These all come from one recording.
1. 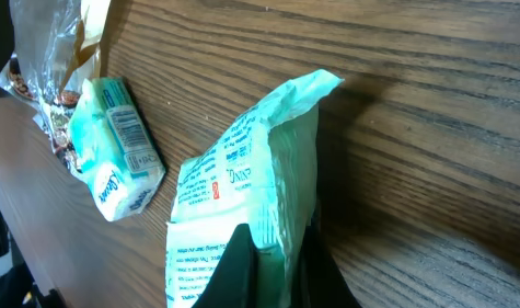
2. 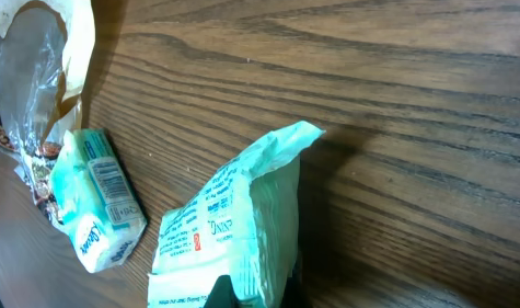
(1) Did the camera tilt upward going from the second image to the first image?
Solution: no
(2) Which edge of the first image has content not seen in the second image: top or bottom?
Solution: bottom
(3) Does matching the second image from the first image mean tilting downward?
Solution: no
